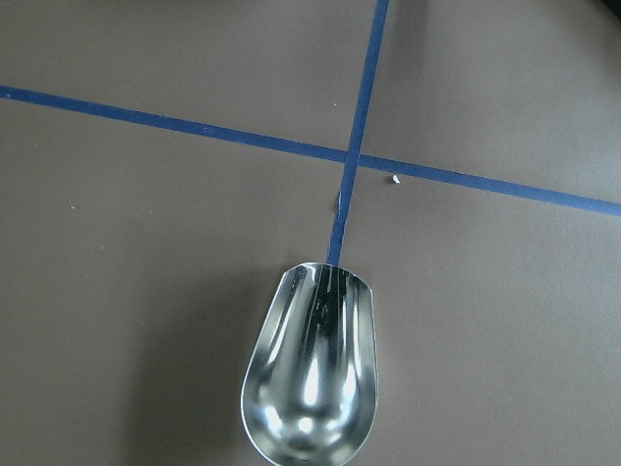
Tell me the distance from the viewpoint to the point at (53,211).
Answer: The point at (53,211) sits about 36.7 cm away.
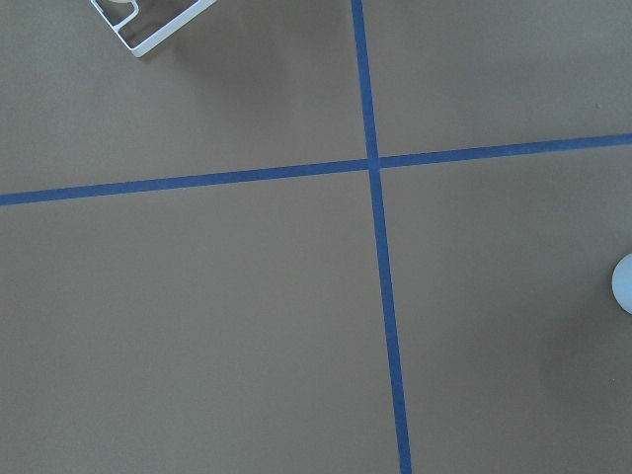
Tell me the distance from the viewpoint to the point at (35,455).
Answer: The point at (35,455) sits about 39.5 cm away.
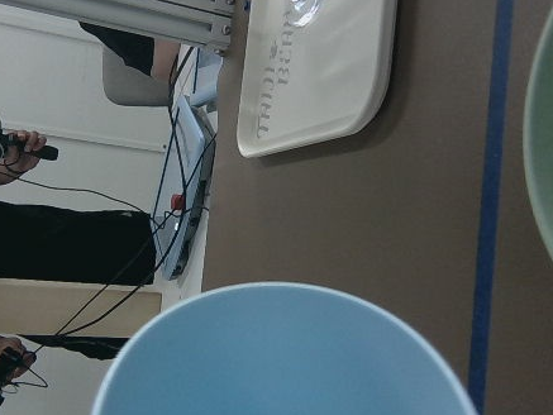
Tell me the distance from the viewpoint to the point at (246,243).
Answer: The point at (246,243) sits about 51.6 cm away.
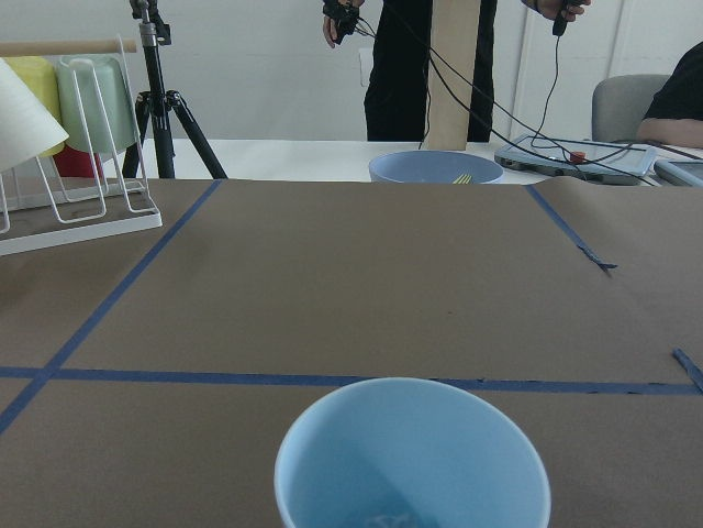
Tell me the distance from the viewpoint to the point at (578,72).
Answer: The point at (578,72) sits about 237.2 cm away.
